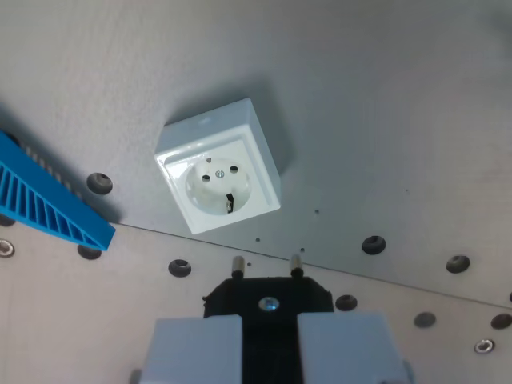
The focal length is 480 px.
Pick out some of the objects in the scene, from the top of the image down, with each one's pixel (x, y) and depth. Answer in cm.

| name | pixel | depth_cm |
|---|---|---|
| white power socket | [218, 166] | 30.3 |
| blue plastic part | [29, 195] | 31.9 |

